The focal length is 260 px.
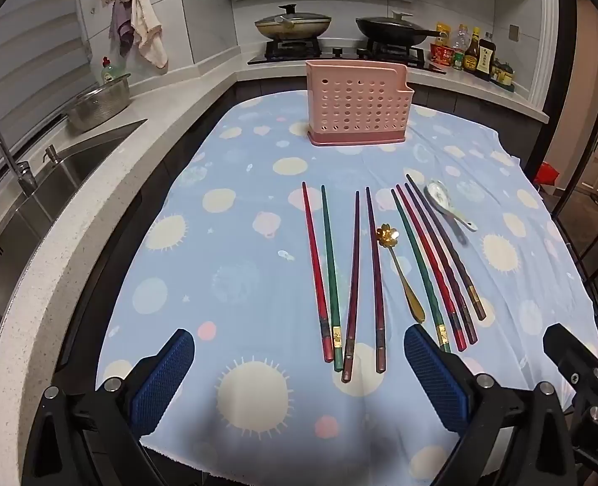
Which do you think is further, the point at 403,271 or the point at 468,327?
the point at 403,271

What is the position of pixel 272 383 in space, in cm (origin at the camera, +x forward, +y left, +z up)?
(19.0, 2.2, -11.6)

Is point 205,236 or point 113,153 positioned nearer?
point 205,236

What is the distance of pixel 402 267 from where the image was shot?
259mm

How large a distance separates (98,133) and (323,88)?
2.045 ft

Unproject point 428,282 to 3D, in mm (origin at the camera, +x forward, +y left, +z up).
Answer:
(242, -135, -40)

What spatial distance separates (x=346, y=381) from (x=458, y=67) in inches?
56.70

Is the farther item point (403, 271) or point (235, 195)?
point (235, 195)

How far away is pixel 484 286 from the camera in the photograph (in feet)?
0.77

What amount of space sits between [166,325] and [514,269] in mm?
416

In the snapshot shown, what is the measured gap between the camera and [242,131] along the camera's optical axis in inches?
18.59

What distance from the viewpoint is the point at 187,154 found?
504mm

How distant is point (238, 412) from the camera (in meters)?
0.17

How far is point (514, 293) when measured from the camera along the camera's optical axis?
0.730ft

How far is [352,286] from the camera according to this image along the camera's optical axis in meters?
0.25

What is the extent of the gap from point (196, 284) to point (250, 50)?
137.3 cm

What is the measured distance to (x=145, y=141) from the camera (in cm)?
38.2

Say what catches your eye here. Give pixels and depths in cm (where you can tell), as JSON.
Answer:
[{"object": "gold flower-headed spoon", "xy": [401, 270], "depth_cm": 25.6}, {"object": "pink perforated utensil holder", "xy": [358, 104], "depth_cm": 37.3}, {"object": "steel sink", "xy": [36, 224]}, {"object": "white ceramic spoon", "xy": [449, 205], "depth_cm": 31.2}, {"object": "blue dotted tablecloth", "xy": [213, 274], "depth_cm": 26.5}]
